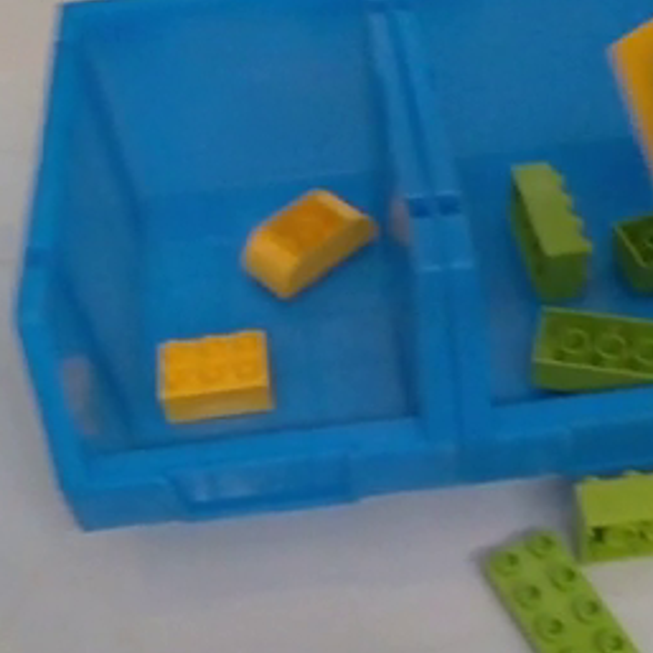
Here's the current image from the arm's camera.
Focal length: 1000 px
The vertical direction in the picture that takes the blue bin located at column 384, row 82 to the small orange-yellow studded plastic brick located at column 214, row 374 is down.
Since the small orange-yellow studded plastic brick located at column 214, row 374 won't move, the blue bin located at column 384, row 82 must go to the left in the image to meet it.
